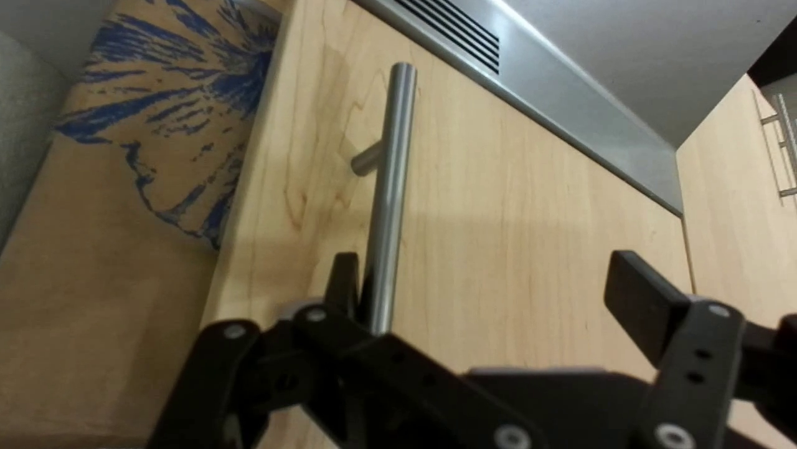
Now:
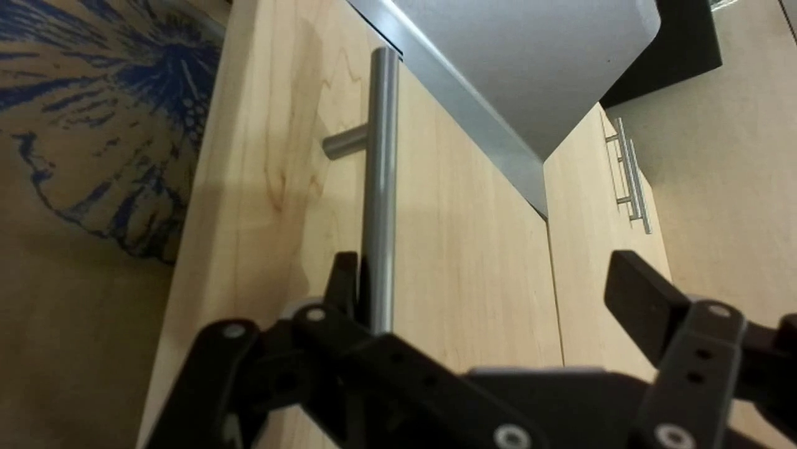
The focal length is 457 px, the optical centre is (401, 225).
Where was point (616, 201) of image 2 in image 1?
[779, 193]
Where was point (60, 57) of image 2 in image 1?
[163, 72]
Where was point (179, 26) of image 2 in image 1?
[269, 35]
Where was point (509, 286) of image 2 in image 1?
hidden
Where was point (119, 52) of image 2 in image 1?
[215, 64]
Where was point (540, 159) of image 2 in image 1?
[672, 148]
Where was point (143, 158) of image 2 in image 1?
[235, 161]
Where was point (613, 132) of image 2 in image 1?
[771, 112]
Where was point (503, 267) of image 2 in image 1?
hidden
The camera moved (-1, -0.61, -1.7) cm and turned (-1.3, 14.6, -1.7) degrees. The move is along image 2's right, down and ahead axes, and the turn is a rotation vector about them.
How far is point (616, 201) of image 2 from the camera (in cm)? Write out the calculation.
Match in image 1: (779, 193)
Lens distortion: small
Corrected for the turn = (779, 193) rotated by (1.3, -14.6, 1.7) degrees = (615, 196)
Disparity in y = 196 - 201 = -5 px, too small to triangulate
Estimated depth ~ 80.2 cm
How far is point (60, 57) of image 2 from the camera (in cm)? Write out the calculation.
Match in image 1: (163, 72)
Lens distortion: small
Corrected for the turn = (163, 72) rotated by (1.3, -14.6, 1.7) degrees = (-9, 19)
Disparity in x = -9 - 60 = -69 px
Pixels from centre = -9 - 401 = -410 px
Depth = (focal length * move right - pixels from centre * move ahead) / disparity = (457 * (-1) - (-410) * (-1.7)) / (-69) = (-457 - 697) / (-69) = -1154 / (-69) = 16.7 cm
